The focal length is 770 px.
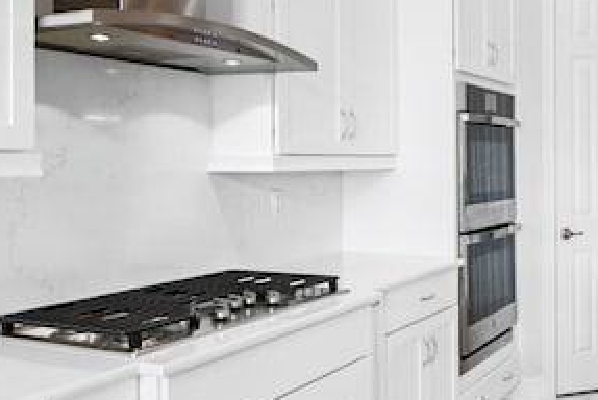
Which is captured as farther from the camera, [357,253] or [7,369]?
[357,253]

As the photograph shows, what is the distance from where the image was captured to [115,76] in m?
2.37

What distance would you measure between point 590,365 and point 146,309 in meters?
2.86

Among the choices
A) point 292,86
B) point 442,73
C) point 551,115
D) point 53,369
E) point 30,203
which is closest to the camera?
point 53,369

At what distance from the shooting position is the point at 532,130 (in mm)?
3934

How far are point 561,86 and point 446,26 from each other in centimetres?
109

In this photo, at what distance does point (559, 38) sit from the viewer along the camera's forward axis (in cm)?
393

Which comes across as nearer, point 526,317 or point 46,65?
point 46,65

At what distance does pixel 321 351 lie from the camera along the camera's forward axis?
7.30 feet

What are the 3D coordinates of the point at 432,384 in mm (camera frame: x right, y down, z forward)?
(515, 707, 2968)

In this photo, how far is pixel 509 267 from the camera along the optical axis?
148 inches

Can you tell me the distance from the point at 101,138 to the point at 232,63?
442 millimetres

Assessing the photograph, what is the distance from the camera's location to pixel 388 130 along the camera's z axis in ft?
10.6

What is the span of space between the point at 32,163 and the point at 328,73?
1.30m

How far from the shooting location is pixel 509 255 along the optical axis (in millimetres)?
3749

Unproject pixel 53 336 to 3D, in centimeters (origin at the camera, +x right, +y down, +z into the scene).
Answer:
(-54, 30, 190)

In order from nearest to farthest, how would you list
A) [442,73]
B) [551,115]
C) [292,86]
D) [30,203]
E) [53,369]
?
[53,369]
[30,203]
[292,86]
[442,73]
[551,115]

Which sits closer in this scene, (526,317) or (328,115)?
(328,115)

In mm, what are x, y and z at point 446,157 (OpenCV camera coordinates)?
(622, -179, 3201)

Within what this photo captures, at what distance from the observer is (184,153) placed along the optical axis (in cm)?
261

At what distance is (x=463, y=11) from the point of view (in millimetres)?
3251

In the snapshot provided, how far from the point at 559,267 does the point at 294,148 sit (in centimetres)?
200

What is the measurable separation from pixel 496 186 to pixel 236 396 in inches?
81.1
